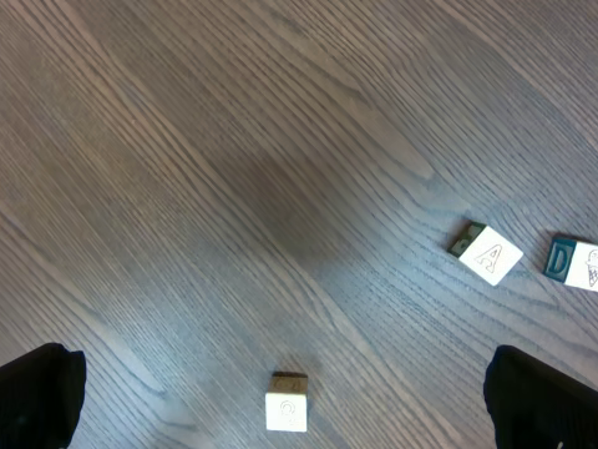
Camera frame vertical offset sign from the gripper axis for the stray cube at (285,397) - down
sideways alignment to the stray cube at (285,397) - right 0.5 in
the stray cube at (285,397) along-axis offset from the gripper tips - 5.6 in
